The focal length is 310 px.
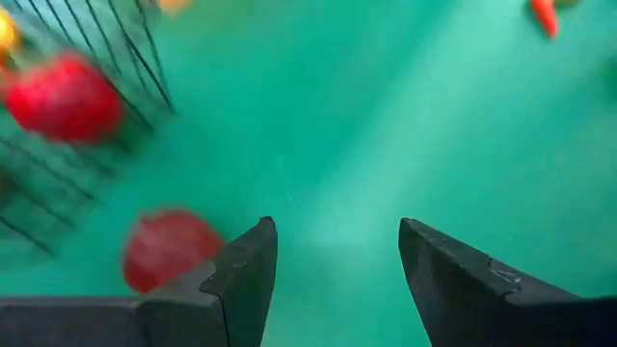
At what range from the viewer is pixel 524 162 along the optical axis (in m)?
0.32

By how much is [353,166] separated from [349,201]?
0.112 ft

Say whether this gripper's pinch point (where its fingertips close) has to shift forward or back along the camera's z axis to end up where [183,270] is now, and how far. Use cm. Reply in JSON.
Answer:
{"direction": "forward", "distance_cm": 9.5}

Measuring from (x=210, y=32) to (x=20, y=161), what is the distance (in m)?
0.20

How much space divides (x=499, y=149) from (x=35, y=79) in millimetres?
398

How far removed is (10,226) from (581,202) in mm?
522

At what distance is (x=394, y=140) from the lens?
1.001 ft

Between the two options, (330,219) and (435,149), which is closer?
(330,219)

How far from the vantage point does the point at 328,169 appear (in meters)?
0.29

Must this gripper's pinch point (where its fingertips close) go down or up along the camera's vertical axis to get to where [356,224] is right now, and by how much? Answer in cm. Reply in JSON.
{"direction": "down", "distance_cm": 2.4}

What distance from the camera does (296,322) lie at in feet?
0.85

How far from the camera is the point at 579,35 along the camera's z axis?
359 millimetres

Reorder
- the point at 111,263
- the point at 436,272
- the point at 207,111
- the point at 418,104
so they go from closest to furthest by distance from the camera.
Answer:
the point at 436,272, the point at 111,263, the point at 207,111, the point at 418,104

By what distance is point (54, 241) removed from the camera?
252 mm

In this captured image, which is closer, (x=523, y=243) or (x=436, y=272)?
(x=436, y=272)

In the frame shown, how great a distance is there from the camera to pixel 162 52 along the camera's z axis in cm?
29.8

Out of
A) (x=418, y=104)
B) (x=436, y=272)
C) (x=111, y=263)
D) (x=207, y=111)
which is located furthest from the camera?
(x=418, y=104)

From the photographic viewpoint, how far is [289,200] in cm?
28.1

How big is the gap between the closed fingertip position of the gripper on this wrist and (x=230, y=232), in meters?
0.18

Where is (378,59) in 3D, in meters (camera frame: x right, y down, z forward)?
(0.069, -0.121, 0.322)

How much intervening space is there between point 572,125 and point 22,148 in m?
0.53

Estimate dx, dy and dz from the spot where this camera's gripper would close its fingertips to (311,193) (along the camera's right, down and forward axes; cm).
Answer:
(-1.0, -0.4, 17.5)

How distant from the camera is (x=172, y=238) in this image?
0.21 m

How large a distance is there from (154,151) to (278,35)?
166 millimetres

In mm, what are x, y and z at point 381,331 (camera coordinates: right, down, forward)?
(60, 132, 266)

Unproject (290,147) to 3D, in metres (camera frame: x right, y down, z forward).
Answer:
(-0.019, -0.027, 0.292)

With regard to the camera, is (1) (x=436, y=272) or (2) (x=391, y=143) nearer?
(1) (x=436, y=272)
